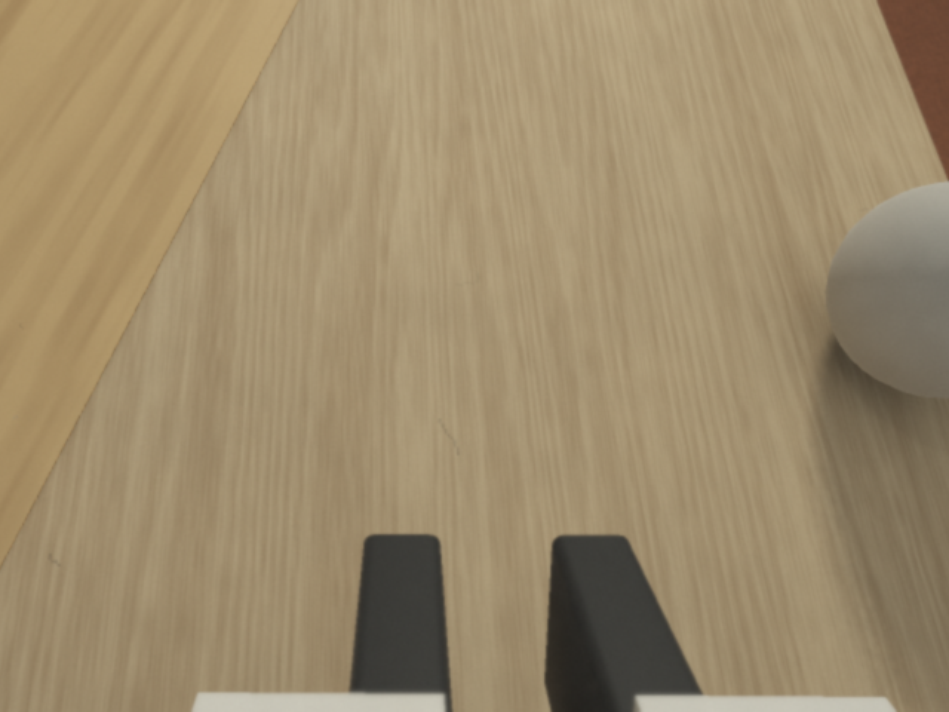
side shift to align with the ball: Right by 113 mm.
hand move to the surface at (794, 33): Right by 126 mm, up by 77 mm and forward by 240 mm.
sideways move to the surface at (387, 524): Left by 14 mm.
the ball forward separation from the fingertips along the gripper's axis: 111 mm.
